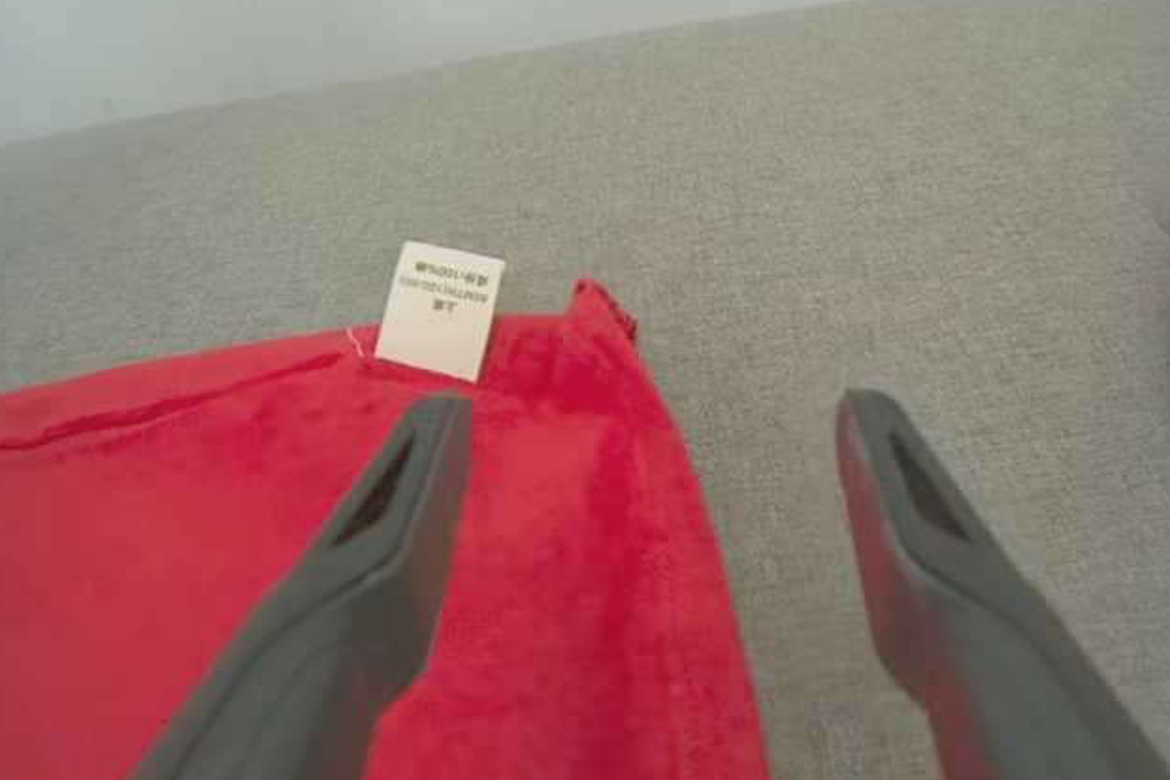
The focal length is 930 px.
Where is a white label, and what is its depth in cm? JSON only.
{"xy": [445, 283], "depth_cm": 22.6}
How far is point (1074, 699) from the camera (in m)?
0.07
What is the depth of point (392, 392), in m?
0.23
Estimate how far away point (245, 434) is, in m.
0.23
